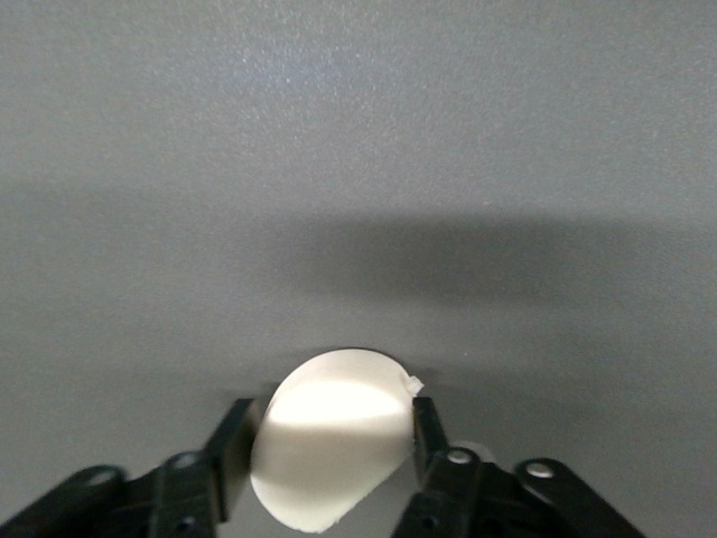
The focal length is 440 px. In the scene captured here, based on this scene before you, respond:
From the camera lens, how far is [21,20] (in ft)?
0.47

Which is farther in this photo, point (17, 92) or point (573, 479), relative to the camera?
point (17, 92)

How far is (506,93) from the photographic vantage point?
0.14m

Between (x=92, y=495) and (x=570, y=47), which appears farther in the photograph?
(x=570, y=47)

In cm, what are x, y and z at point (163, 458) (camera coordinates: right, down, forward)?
(-8.5, 7.9, 18.3)

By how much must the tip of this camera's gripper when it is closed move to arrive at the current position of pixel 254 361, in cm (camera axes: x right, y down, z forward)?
(-3.1, -2.8, 0.4)

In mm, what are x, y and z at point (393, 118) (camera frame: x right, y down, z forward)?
(10, -51, 143)

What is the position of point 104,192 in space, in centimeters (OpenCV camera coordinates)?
(-9.3, -3.0, 15.7)

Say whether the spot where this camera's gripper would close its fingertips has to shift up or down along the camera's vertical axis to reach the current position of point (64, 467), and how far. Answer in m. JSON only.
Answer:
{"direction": "down", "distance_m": 0.023}

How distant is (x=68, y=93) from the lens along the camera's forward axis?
149 mm

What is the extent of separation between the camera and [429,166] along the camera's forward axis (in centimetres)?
14.6

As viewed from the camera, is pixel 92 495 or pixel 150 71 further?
pixel 150 71

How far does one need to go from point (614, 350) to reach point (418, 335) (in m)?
0.07

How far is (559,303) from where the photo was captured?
0.504 feet

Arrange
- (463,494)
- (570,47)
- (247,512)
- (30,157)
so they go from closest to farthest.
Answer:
1. (463,494)
2. (570,47)
3. (30,157)
4. (247,512)

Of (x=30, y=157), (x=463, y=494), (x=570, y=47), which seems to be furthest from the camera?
(x=30, y=157)

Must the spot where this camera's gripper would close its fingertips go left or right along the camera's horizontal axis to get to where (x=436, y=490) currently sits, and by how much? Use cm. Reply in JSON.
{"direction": "right", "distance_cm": 2.7}

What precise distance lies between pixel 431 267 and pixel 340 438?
2.57 inches

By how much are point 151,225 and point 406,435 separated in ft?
0.38

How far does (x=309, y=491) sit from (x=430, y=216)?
99 mm

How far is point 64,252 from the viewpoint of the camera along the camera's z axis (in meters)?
0.16

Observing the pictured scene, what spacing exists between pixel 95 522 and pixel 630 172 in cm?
17.9

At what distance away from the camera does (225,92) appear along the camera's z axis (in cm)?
14.5

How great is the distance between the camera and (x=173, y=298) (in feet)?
0.54

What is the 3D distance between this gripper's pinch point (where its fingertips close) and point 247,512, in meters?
0.06

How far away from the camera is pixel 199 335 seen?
0.17 metres

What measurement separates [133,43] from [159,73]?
0.49 inches
